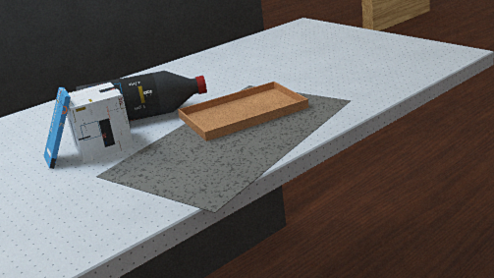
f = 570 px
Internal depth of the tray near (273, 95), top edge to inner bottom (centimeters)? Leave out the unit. 1.3
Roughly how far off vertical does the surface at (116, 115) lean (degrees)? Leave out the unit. 0
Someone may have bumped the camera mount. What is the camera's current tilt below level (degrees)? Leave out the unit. 26
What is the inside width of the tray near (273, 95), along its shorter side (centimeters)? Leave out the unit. 10.4
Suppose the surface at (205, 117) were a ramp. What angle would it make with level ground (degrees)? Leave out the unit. 0
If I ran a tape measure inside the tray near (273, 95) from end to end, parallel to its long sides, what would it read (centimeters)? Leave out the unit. 17.0
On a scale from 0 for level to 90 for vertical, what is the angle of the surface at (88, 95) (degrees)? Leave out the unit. 0
